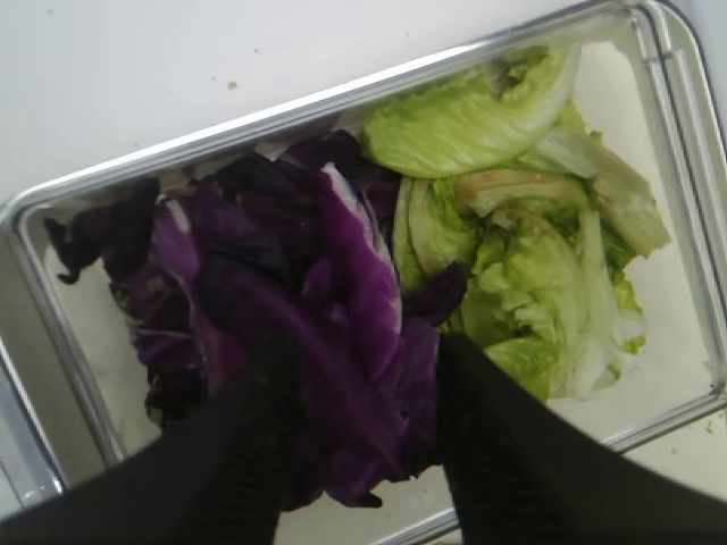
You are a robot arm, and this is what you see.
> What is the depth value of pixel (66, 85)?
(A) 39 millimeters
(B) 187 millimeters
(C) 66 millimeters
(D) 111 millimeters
B
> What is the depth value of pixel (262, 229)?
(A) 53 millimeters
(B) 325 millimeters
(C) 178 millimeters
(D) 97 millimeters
C
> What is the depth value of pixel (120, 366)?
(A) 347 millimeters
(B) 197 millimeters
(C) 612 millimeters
B
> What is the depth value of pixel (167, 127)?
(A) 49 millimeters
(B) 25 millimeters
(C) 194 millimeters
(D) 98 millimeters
C
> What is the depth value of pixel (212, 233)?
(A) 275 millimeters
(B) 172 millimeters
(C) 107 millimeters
B
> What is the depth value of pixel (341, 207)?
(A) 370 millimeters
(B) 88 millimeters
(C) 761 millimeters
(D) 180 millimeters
D
